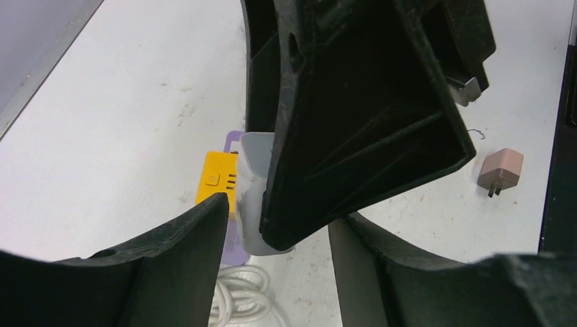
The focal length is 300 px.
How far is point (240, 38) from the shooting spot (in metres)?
0.442

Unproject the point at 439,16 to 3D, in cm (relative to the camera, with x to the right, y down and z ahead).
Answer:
(4.4, -4.3, 8.4)

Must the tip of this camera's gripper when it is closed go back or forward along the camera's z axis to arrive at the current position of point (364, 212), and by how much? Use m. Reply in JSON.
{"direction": "forward", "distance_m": 0.227}

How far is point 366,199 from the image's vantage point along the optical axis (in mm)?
103

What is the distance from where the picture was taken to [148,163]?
384mm

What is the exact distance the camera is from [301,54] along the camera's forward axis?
67mm

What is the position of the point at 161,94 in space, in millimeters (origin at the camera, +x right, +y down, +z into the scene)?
(-176, -102, 412)

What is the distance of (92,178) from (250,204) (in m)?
0.353

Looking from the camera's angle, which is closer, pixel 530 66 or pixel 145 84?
pixel 145 84

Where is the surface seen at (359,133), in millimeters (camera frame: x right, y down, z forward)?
(22, -10, 87)

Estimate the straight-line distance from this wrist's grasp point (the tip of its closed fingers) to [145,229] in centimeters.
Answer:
27.8

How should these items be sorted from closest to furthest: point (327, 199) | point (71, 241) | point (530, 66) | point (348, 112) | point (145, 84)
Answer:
1. point (348, 112)
2. point (327, 199)
3. point (71, 241)
4. point (145, 84)
5. point (530, 66)

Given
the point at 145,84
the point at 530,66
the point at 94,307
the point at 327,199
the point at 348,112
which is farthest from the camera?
the point at 530,66

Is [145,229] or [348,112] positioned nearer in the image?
[348,112]

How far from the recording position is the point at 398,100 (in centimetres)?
8.2

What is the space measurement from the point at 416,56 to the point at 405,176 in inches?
1.62

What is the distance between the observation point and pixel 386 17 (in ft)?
0.211

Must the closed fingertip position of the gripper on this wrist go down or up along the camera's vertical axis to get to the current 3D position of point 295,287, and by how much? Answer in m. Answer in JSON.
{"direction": "down", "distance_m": 0.126}

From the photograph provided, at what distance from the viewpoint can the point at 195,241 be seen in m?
0.098

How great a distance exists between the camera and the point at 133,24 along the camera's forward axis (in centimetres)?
44.3

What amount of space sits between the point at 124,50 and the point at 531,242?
24.27 inches

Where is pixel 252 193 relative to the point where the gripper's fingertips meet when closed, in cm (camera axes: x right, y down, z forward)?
(-0.8, -0.7, -3.9)

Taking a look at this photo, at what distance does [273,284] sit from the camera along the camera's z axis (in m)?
0.349

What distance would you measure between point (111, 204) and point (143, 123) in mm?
113

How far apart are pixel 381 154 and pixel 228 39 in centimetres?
41.2

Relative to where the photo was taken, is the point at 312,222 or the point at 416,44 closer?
the point at 416,44
